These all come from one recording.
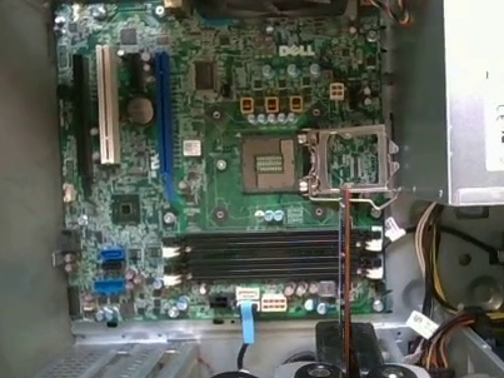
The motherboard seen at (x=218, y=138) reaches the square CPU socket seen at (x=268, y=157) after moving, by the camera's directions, 4 centimetres to the right, 1 centimetre down and 0 centimetres back.
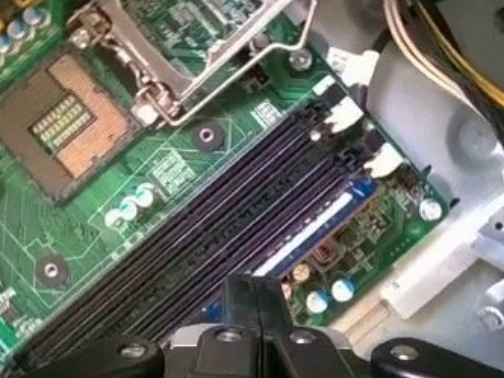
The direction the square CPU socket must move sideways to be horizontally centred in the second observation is right.
